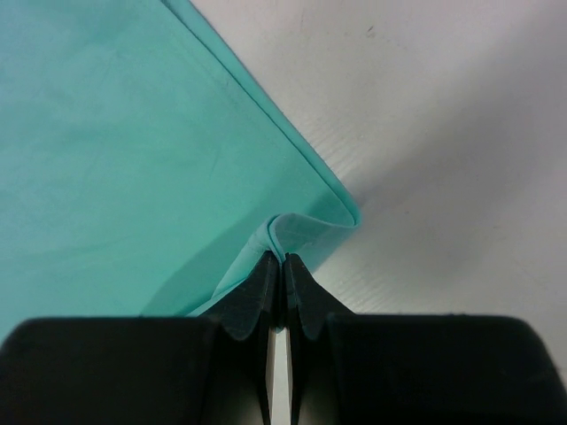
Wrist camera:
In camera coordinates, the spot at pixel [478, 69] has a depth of 191mm.
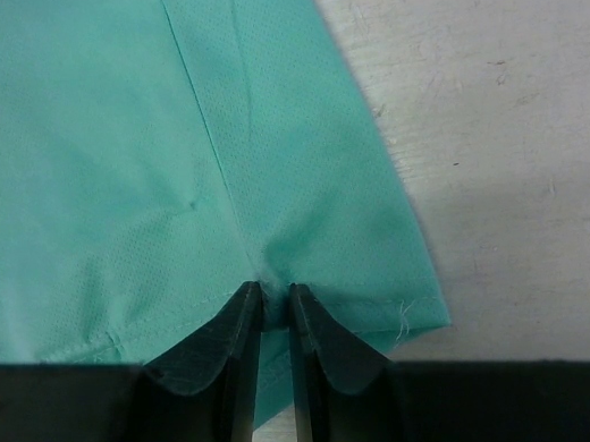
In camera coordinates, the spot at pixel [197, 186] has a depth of 157mm.
